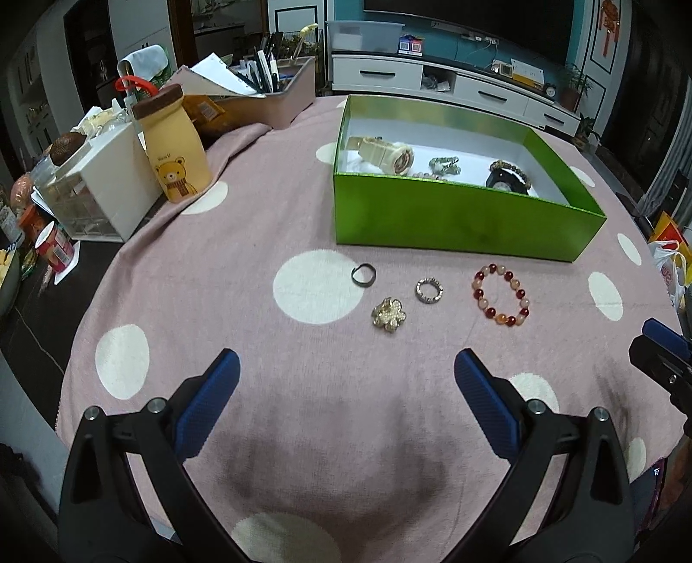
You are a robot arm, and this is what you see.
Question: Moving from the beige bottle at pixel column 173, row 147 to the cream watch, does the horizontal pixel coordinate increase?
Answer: yes

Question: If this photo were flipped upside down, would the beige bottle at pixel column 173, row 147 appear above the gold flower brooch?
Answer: no

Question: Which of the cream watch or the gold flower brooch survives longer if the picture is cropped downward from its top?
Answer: the gold flower brooch

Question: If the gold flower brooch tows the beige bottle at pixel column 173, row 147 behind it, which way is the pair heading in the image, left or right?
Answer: right

